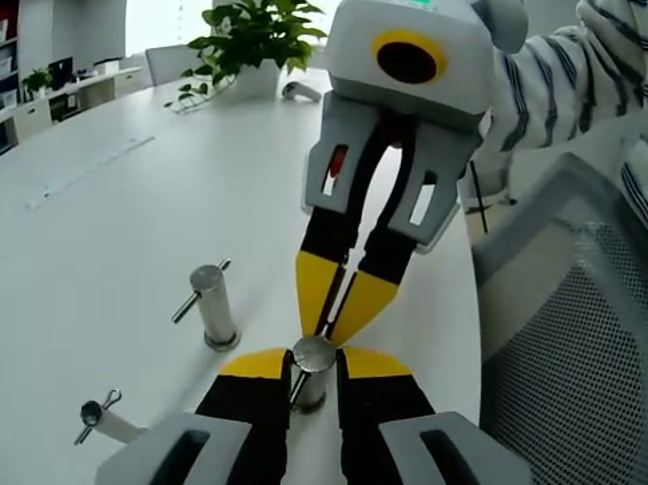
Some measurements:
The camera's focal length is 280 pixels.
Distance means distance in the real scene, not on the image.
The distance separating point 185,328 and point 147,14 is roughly 4.107 metres.
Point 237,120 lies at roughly 0.569 metres from the camera.
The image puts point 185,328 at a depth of 0.188 metres.
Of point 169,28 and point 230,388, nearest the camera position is point 230,388.
